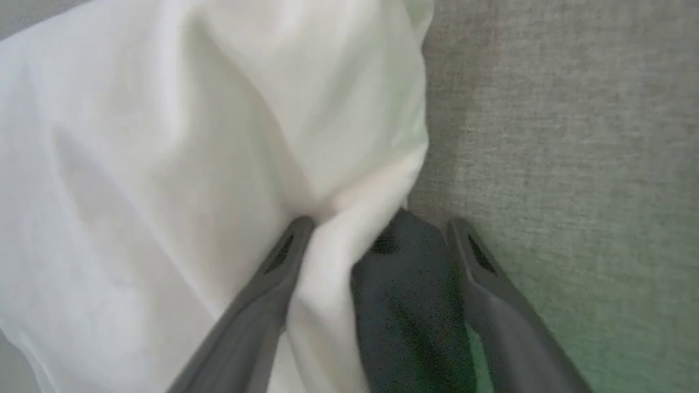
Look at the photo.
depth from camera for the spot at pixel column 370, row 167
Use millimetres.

91

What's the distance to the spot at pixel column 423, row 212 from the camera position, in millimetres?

102

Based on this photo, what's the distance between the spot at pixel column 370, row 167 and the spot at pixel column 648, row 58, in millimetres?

77

